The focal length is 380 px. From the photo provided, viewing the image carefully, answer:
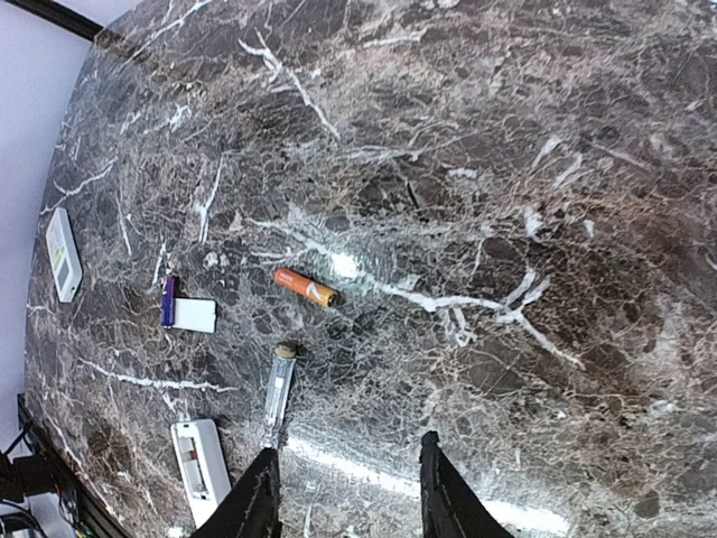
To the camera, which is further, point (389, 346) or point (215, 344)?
point (215, 344)

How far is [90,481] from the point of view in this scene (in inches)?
14.27

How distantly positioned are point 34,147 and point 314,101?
0.59 metres

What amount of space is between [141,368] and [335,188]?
24.4 cm

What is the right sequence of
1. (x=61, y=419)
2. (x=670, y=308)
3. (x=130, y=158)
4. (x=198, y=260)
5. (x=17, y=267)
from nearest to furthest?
(x=670, y=308) → (x=198, y=260) → (x=130, y=158) → (x=61, y=419) → (x=17, y=267)

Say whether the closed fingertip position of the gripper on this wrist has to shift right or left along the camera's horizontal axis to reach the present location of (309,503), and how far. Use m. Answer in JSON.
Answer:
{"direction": "left", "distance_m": 0.026}

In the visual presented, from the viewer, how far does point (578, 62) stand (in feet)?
0.57

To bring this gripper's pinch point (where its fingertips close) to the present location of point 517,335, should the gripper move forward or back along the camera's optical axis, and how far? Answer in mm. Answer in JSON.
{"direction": "forward", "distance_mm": 86}

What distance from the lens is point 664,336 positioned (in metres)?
0.14

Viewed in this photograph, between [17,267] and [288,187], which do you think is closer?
[288,187]

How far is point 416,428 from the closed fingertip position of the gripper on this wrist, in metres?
0.12

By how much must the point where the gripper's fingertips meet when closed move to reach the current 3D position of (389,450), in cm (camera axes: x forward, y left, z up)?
(10.9, -2.3, -5.1)

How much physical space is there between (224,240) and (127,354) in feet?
0.56

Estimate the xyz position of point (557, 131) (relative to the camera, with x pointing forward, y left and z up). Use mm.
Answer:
(178, -114, 75)

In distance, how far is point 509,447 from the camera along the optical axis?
0.17 meters

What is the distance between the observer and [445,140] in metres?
0.21

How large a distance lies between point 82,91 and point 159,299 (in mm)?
462

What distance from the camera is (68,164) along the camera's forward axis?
460 mm

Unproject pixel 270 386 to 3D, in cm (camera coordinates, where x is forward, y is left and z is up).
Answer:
(23.8, 5.0, -7.5)

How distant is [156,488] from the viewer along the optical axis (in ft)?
0.97

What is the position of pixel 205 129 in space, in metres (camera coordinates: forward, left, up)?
(0.304, 0.124, 0.122)

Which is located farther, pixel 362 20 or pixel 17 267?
pixel 17 267

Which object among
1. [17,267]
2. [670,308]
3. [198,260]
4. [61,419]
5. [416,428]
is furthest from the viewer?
[17,267]

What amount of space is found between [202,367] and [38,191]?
0.53 metres

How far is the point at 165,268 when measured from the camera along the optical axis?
30.7 centimetres

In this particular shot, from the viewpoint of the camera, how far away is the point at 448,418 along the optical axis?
19.0 centimetres

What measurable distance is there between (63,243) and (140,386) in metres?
0.24
